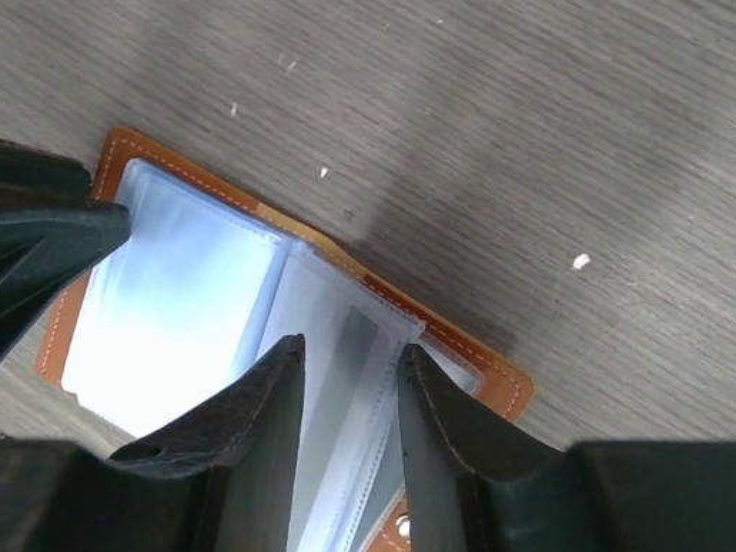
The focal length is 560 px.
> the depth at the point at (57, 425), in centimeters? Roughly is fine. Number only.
23
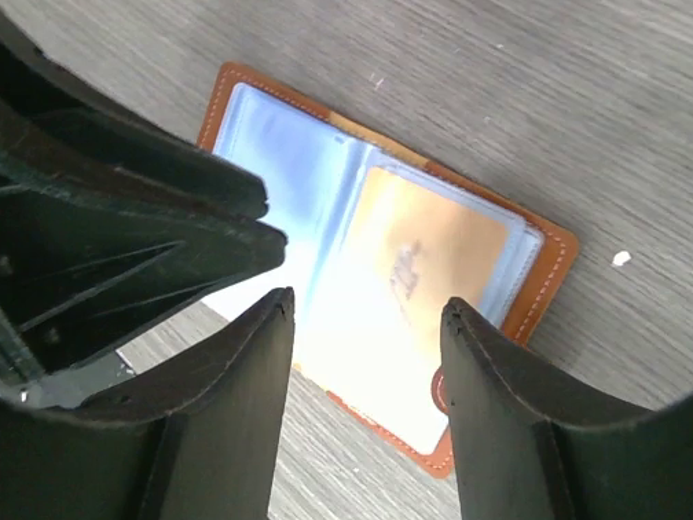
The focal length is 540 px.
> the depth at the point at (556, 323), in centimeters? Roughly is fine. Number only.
17
